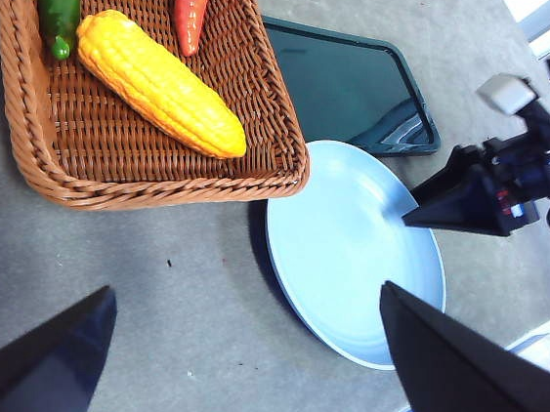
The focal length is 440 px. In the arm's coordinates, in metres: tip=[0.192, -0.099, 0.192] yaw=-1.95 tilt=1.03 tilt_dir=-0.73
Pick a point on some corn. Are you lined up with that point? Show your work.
Corn: at (117, 51)
Spot straight below the gripper: (98, 392)
Gap right in the image ~ -0.039 m (measured in the arm's xy plane; from this camera angle, the point appears right of the landing spot)
Gap up in the image ~ 0.192 m
Image right, in the arm's axes = (cos(yaw), sin(yaw)) = (cos(-1.95), sin(-1.95)) = (-0.370, -0.929)
Image up, in the arm's axes = (-sin(yaw), cos(yaw)) = (0.929, -0.370)
Move = gap right * image right + gap up * image up = -0.039 * (-0.370, -0.929) + 0.192 * (0.929, -0.370) = (0.193, -0.035) m
New position = tip + move = (0.192, -0.099) + (0.193, -0.035) = (0.385, -0.134) m
Length of the move = sqrt(0.193**2 + (-0.035)**2) = 0.196 m
Lined up (within 0.02 m)? 0.196 >= 0.02, so no
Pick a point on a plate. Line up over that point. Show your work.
Plate: at (338, 236)
Spot straight below the gripper: (98, 392)
Gap right in the image ~ 0.188 m
Gap up in the image ~ 0.141 m
Image right, in the arm's axes = (cos(yaw), sin(yaw)) = (cos(-1.95), sin(-1.95)) = (-0.370, -0.929)
Image up, in the arm's axes = (-sin(yaw), cos(yaw)) = (0.929, -0.370)
Move = gap right * image right + gap up * image up = 0.188 * (-0.370, -0.929) + 0.141 * (0.929, -0.370) = (0.061, -0.227) m
New position = tip + move = (0.192, -0.099) + (0.061, -0.227) = (0.253, -0.326) m
Length of the move = sqrt(0.061**2 + (-0.227)**2) = 0.235 m
Lined up before the move (within 0.02 m)? 0.235 >= 0.02, so no
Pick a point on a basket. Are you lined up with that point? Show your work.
Basket: at (84, 149)
Spot straight below the gripper: (98, 392)
Gap right in the image ~ -0.040 m
Gap up in the image ~ 0.144 m
Image right, in the arm's axes = (cos(yaw), sin(yaw)) = (cos(-1.95), sin(-1.95)) = (-0.370, -0.929)
Image up, in the arm's axes = (-sin(yaw), cos(yaw)) = (0.929, -0.370)
Move = gap right * image right + gap up * image up = -0.040 * (-0.370, -0.929) + 0.144 * (0.929, -0.370) = (0.149, -0.016) m
New position = tip + move = (0.192, -0.099) + (0.149, -0.016) = (0.341, -0.115) m
Length of the move = sqrt(0.149**2 + (-0.016)**2) = 0.150 m
Lined up (within 0.02 m)? 0.150 >= 0.02, so no
